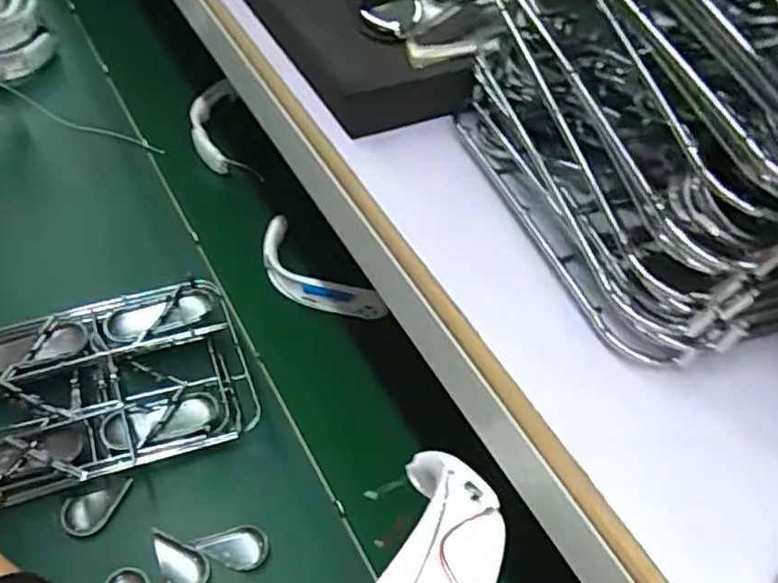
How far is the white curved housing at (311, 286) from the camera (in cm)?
90.9
